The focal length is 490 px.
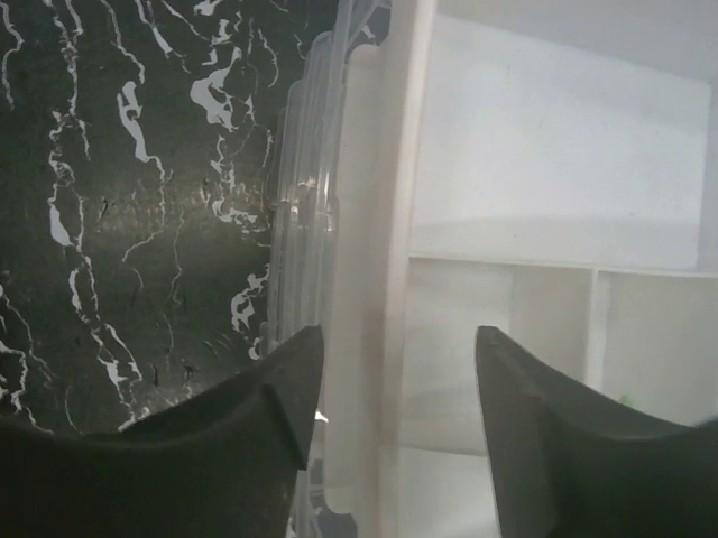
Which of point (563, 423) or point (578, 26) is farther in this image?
point (578, 26)

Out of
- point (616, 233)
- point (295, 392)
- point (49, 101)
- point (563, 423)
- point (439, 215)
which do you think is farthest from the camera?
point (49, 101)

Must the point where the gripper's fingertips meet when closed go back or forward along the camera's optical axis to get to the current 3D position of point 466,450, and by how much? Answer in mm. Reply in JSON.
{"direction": "forward", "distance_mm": 37}

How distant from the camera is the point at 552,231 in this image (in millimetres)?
187

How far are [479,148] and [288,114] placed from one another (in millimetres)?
218

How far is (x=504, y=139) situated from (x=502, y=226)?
0.034 m

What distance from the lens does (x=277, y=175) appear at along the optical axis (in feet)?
1.194

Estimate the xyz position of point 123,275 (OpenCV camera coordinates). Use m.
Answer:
(-0.156, 0.004, 0.341)

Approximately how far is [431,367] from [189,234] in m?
0.232

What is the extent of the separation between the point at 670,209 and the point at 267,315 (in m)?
0.270

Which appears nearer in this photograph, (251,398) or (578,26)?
(251,398)

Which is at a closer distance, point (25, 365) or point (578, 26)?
point (578, 26)

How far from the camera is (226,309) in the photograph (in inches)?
14.15

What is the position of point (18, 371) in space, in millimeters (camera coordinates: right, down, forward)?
(-215, 65, 328)

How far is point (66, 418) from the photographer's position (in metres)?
0.336

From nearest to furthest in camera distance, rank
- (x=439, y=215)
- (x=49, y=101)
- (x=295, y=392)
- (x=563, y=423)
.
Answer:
(x=563, y=423) → (x=295, y=392) → (x=439, y=215) → (x=49, y=101)

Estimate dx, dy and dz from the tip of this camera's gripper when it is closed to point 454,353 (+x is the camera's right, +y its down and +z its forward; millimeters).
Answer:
(24, 12, 33)

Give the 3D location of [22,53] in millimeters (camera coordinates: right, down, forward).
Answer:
(-206, -133, 320)

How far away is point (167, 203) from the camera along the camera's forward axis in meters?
0.345

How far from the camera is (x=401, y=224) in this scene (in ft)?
0.499

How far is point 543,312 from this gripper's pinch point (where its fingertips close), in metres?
0.067

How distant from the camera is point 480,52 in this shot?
0.178 metres

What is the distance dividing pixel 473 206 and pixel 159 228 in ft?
0.798

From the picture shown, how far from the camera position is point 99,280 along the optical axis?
0.337 m

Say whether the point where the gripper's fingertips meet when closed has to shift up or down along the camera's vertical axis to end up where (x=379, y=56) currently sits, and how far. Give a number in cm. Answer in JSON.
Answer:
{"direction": "up", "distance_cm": 9.5}

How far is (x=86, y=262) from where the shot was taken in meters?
0.335
